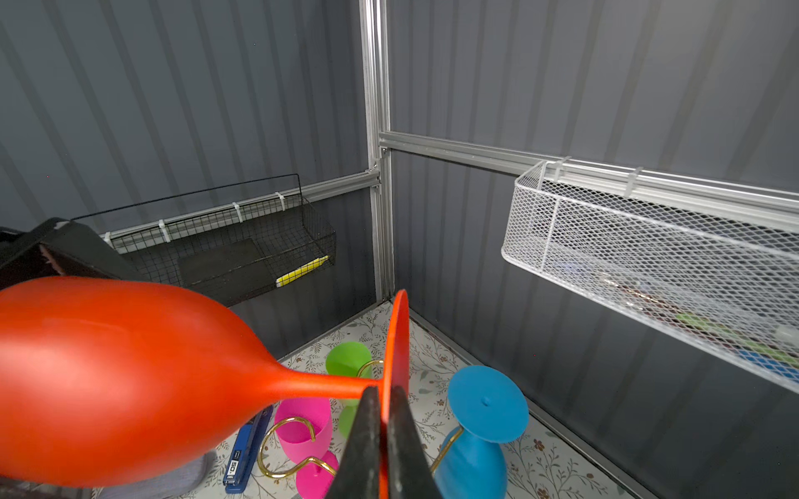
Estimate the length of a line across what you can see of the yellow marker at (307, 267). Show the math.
True size ≈ 11.6 cm
Endpoints: (276, 284), (329, 257)
Size in pixels = √((329 - 276)² + (284 - 257)²) = 59 px
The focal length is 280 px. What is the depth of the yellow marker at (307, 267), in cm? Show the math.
Depth = focal length · true size / size in pixels = 280 · 11.6 / 59 = 55.1 cm
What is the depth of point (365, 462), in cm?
6.2
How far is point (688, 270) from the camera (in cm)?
27.6
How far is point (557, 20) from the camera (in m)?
0.381
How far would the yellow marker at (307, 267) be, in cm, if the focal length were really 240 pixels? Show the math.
Depth = focal length · true size / size in pixels = 240 · 11.6 / 59 = 47.2 cm
